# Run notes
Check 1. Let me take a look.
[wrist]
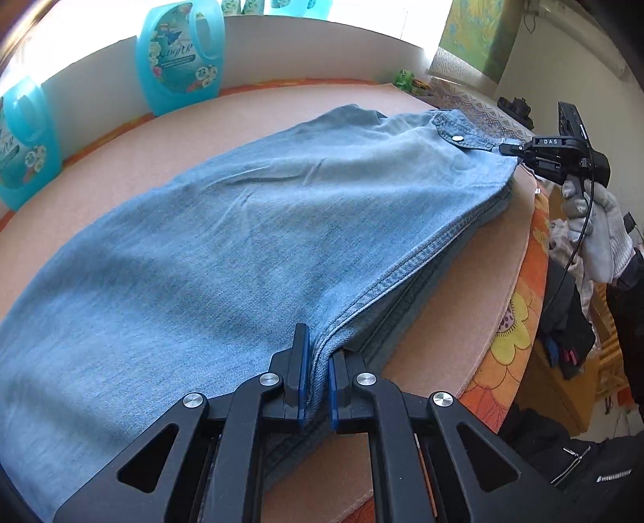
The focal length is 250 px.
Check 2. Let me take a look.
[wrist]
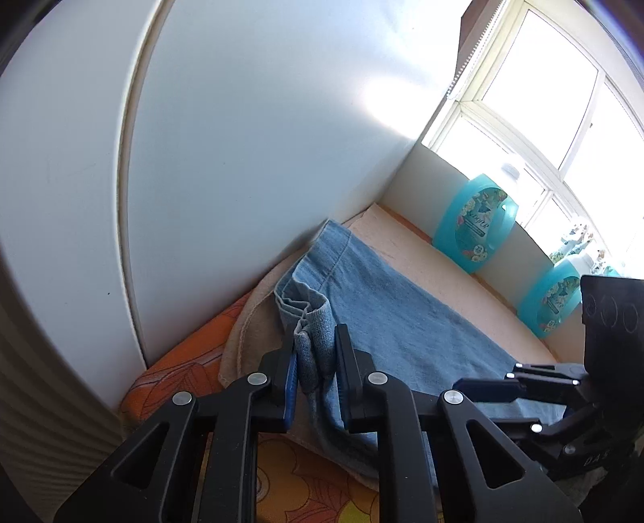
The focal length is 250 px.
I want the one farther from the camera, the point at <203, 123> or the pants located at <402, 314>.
the pants located at <402, 314>

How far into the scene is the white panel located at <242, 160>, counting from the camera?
0.096 m

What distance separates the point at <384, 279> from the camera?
0.248 m

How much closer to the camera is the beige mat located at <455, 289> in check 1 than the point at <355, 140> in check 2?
0.039 m

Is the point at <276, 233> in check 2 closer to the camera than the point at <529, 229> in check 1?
yes

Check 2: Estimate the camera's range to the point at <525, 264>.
0.502 m

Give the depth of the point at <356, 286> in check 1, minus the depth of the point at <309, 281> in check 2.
-0.067 m

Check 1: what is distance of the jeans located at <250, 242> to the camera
0.150 m

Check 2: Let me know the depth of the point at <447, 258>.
0.477 m

